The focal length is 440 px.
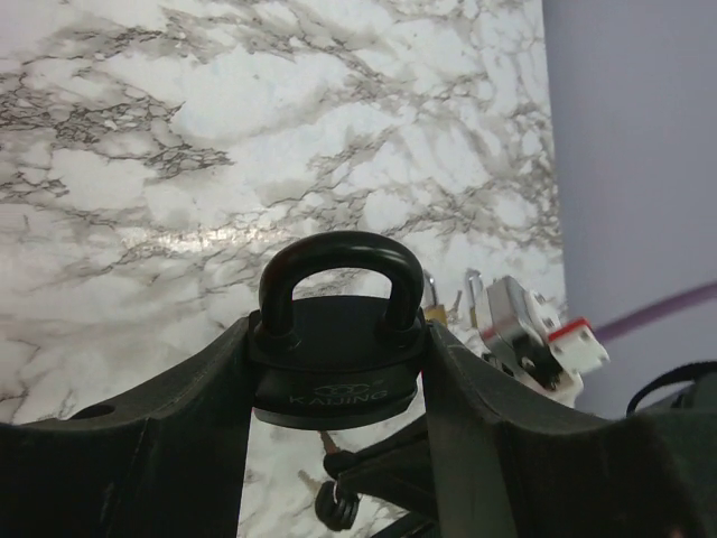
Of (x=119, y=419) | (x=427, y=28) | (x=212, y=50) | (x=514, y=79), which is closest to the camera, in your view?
(x=119, y=419)

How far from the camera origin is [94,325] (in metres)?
0.30

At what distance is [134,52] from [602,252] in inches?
27.41

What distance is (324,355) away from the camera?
0.394ft

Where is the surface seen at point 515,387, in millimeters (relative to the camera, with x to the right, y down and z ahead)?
(31, 23, 89)

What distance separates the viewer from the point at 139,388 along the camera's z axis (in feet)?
0.29

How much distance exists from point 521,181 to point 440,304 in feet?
0.84

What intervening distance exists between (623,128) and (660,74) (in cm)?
8.1

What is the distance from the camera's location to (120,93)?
31.3 cm

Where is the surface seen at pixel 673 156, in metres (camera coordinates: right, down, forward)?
(0.448, -0.169, 0.622)

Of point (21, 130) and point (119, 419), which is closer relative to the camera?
point (119, 419)

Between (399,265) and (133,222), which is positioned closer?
(399,265)

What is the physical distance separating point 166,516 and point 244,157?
13.23 inches

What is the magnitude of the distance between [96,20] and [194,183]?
0.13m

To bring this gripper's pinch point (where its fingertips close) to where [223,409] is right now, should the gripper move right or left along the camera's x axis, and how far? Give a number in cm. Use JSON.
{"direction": "left", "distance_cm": 2.6}

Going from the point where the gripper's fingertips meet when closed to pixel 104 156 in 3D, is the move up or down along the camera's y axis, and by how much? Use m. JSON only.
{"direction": "up", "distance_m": 0.102}

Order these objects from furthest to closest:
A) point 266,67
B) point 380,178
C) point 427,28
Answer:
point 427,28
point 380,178
point 266,67

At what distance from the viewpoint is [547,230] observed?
0.69 meters

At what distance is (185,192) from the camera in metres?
0.34

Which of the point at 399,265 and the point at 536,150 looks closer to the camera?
the point at 399,265

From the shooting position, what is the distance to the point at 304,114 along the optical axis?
411mm

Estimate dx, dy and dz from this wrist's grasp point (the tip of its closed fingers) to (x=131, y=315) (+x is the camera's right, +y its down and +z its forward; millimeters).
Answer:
(-159, 11, 165)

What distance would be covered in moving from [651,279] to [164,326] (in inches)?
26.69

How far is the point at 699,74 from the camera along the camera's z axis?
0.59 meters

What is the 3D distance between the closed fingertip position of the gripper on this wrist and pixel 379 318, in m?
0.02

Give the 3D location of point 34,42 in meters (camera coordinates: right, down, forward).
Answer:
(-0.213, -0.151, 0.282)

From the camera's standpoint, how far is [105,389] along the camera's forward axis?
30.2 cm
